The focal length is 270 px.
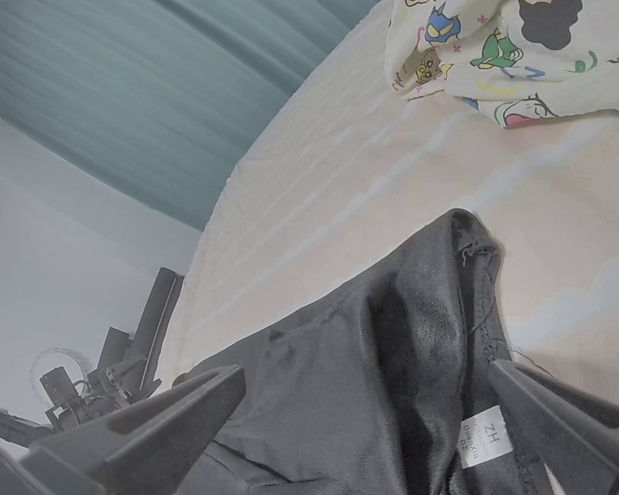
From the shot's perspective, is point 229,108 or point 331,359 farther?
point 229,108

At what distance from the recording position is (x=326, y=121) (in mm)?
454

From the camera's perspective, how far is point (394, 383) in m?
0.13

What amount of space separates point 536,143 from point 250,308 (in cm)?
35.0

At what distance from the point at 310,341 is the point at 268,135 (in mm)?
972

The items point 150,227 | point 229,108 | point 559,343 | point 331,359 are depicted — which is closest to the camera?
point 559,343

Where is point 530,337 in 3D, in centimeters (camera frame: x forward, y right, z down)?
(8.4, 8.8, 3.9)

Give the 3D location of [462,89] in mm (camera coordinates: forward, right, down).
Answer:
(154, 106, -114)

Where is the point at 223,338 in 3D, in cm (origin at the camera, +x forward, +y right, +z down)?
(40.1, -13.2, 13.7)

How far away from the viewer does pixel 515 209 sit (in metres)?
0.11

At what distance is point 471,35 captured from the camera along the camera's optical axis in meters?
0.15

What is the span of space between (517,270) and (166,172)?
7.980ft

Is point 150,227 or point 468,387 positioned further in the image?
point 150,227

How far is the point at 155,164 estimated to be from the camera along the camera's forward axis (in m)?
2.02

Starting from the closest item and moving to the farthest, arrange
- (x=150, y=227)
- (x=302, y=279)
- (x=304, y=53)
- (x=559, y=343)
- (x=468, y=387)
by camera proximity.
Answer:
(x=559, y=343)
(x=468, y=387)
(x=302, y=279)
(x=304, y=53)
(x=150, y=227)

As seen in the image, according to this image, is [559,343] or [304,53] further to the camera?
[304,53]

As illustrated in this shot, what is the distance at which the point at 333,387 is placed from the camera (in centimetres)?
16.1

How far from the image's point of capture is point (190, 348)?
567mm

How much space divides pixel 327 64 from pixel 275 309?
2.783ft

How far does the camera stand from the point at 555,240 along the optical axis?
0.286 ft

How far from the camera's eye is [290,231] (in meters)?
0.35

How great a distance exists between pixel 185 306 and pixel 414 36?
0.90 m

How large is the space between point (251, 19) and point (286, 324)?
151.5cm
